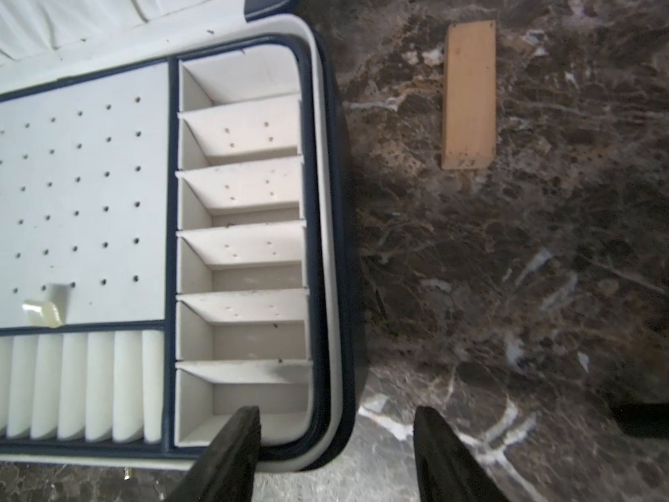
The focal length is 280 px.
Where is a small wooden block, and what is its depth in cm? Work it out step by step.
Location: (470, 101)
Endpoints: (469, 23), (469, 168)
Size in pixels = 168 − 23 = 145 px
Actual size ≈ 7.6 cm
Distance from the camera = focal length × actual size / size in pixels = 280 × 7.6 / 145 = 14.7 cm
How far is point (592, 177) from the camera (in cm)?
14.7
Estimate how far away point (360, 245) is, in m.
0.166
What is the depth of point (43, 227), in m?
0.136
